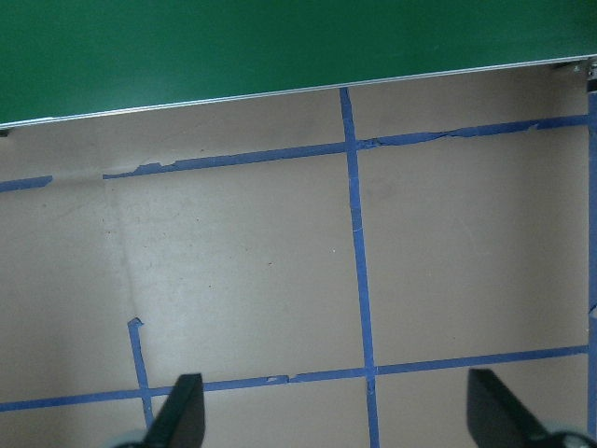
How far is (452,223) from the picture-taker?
0.44 m

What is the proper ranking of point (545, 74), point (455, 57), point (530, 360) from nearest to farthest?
point (455, 57), point (545, 74), point (530, 360)

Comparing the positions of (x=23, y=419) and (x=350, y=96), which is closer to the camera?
(x=350, y=96)

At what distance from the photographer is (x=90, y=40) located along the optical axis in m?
0.35

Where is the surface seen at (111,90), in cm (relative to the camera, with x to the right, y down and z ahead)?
(-15.7, -10.9, 35.4)

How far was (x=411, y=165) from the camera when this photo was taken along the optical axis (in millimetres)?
434

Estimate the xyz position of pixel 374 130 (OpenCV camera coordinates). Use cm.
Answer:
(7.2, -9.3, 42.9)

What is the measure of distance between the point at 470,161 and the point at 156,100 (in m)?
0.30

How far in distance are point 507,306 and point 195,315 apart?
33.3cm

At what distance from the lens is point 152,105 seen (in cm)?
35.5

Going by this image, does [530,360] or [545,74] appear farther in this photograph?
[530,360]

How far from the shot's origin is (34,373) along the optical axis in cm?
47.5

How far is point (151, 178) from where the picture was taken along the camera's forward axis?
43.8 cm

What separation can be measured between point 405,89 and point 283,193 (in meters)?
0.16

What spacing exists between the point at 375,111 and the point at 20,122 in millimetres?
316

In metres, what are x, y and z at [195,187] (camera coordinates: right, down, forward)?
(-0.109, -0.037, 0.439)

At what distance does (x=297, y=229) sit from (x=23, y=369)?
341 millimetres

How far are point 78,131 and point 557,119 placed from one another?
0.48m

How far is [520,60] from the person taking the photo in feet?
1.13

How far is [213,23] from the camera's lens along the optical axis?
0.34m

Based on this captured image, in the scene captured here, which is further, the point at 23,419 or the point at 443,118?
the point at 23,419

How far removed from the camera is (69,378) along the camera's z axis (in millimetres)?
476

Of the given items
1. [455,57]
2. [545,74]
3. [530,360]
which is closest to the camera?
[455,57]
